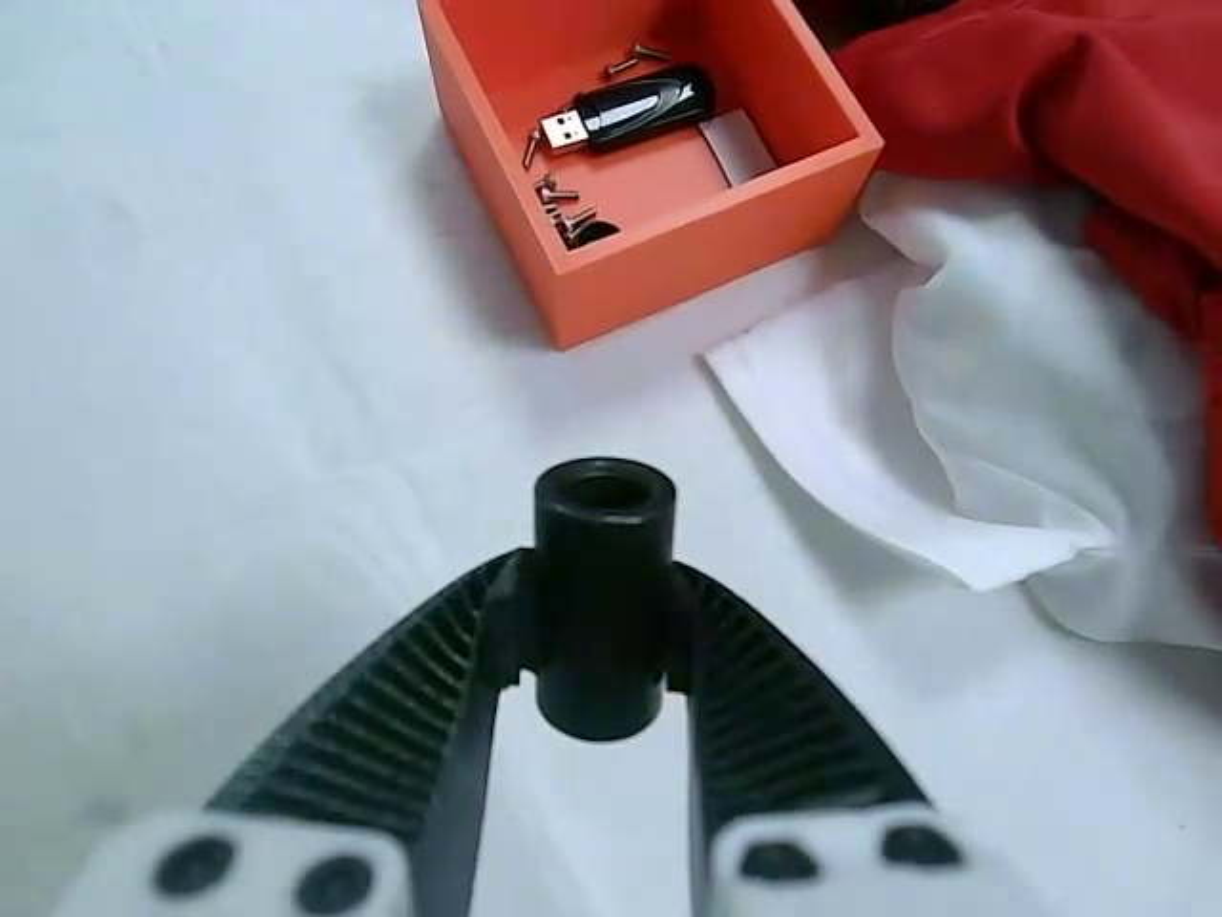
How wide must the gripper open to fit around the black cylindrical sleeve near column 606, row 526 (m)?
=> 0.021 m
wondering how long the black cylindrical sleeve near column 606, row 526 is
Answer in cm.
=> 4.4 cm
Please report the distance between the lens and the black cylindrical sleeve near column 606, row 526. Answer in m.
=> 0.119 m
